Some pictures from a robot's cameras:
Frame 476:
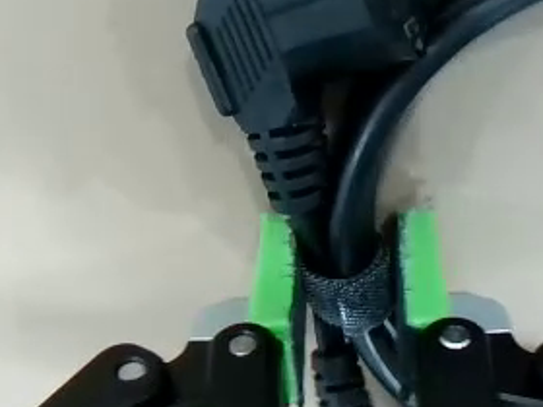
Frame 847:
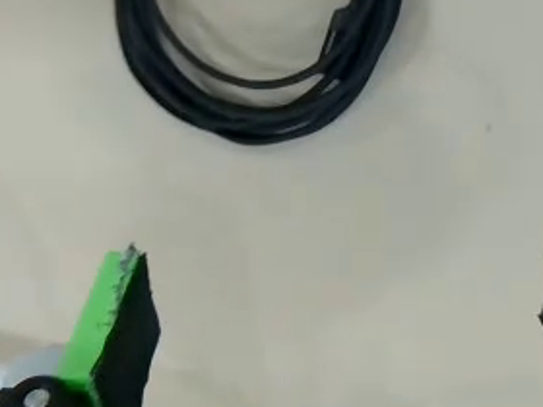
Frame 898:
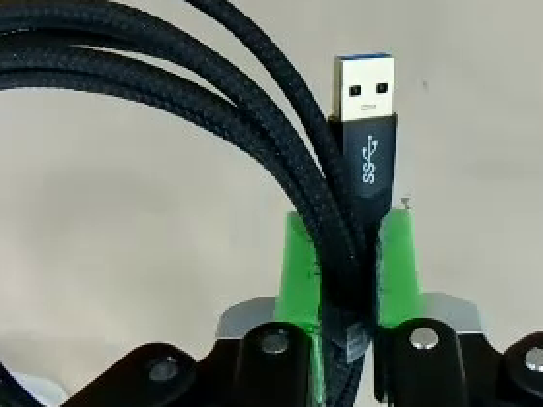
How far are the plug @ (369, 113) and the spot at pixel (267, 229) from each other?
Around 8.6 inches
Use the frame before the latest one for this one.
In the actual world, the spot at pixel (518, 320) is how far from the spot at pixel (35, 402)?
Around 11.5 inches
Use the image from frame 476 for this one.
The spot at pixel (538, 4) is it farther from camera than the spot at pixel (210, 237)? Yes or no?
No
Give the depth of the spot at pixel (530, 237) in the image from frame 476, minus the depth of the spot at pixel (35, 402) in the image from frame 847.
2.1 inches
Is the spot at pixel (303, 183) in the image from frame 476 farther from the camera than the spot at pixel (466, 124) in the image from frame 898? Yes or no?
No
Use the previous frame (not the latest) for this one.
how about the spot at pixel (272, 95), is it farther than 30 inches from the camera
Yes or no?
No
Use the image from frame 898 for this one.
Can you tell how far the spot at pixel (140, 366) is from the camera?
Around 4.3 inches
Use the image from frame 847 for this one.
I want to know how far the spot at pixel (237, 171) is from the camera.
Around 14.3 inches
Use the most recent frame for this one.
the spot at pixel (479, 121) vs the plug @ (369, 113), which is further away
The spot at pixel (479, 121)
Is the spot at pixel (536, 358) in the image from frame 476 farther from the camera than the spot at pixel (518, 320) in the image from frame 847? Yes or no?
No
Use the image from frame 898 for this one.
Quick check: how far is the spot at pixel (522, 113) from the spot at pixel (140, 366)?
Around 9.2 inches
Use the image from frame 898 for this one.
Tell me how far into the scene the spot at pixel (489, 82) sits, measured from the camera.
Around 11.4 inches
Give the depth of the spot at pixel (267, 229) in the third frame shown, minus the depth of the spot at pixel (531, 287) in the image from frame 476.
7.5 inches
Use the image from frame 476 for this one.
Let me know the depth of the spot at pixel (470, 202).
Around 6.0 inches
